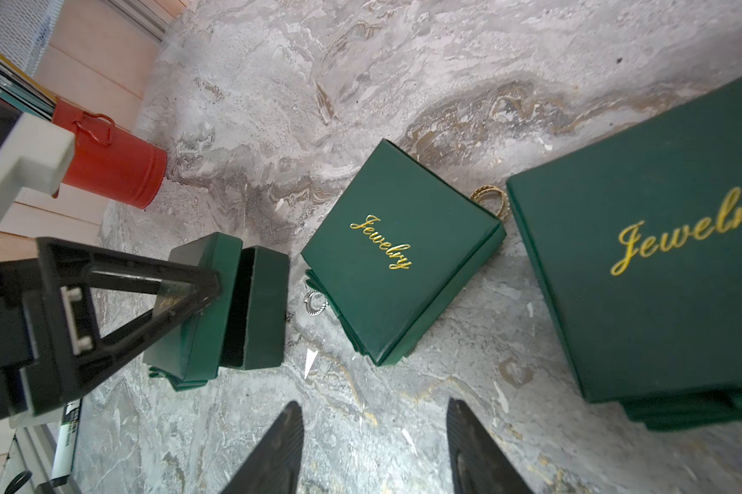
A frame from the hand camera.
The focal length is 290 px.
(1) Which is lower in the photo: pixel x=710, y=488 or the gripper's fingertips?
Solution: pixel x=710, y=488
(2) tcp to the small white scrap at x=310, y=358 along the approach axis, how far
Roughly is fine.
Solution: approx. 9 cm
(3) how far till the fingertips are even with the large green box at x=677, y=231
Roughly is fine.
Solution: approx. 3 cm
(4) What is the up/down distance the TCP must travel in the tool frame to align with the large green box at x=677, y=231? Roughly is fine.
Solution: 5 cm up
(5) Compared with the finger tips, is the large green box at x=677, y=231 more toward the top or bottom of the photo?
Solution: top
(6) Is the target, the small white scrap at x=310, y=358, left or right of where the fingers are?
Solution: left
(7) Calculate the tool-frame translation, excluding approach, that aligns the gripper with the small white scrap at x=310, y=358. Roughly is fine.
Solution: 5 cm left, 7 cm down
